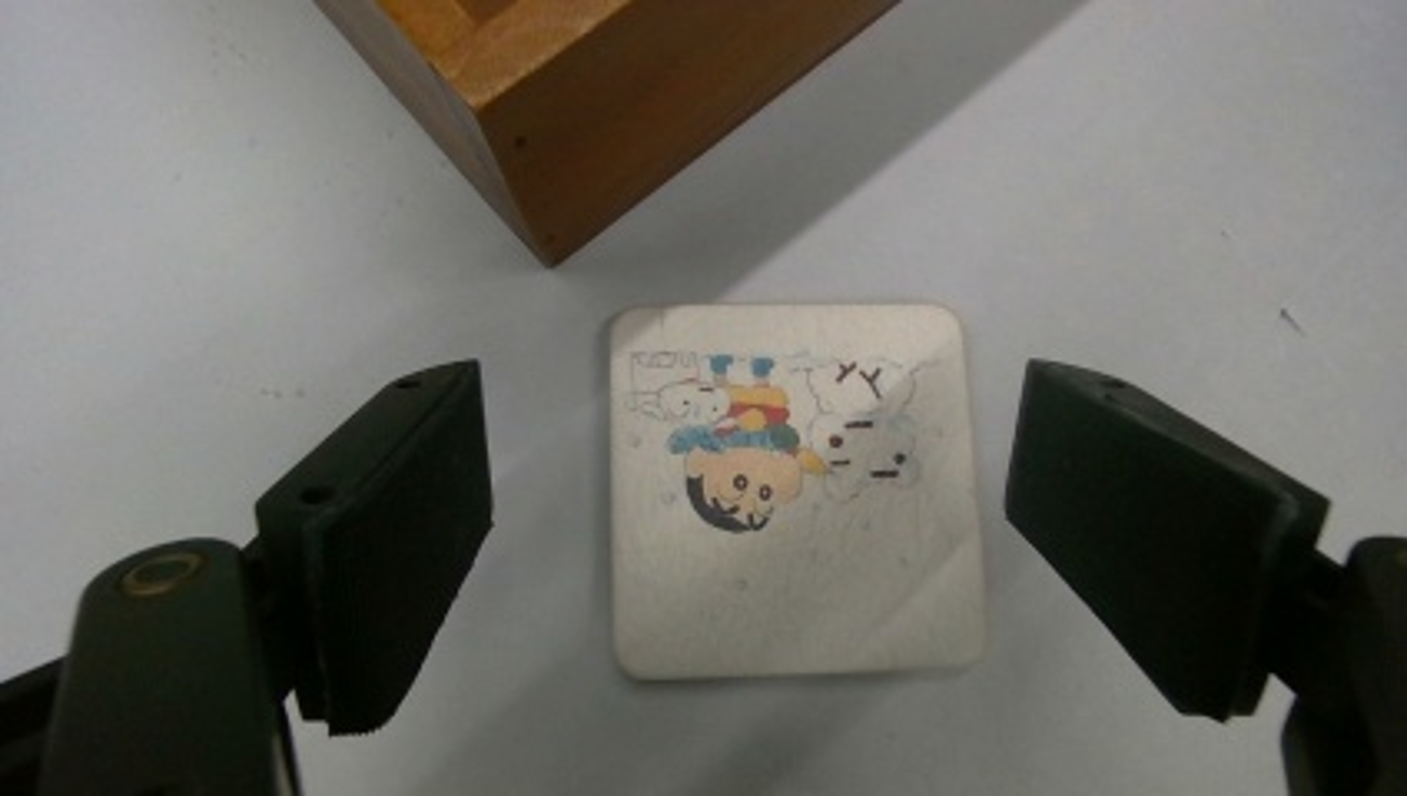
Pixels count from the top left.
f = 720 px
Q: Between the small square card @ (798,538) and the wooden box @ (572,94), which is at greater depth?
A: The small square card sits farther back.
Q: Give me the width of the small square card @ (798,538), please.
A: Just about 57 millimeters.
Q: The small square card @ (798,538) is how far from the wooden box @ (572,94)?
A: Roughly 71 millimeters.
